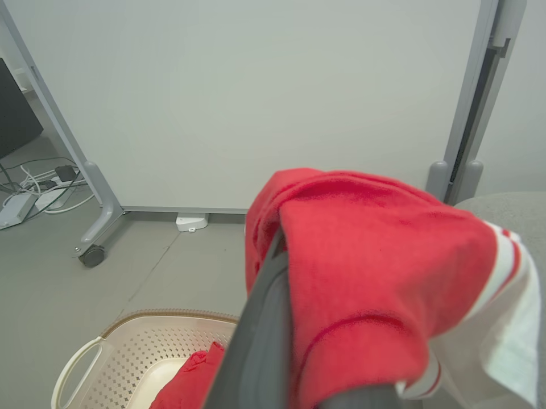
From the look of it, pixel x=488, y=187 is 25.0 inches from the camera.
From the look of it, pixel x=214, y=226 is 36.6 inches from the camera.
From the look of it, pixel x=124, y=55 is 25.0 inches from the camera.
From the look of it, pixel x=17, y=315 is 30.0 inches from the camera.
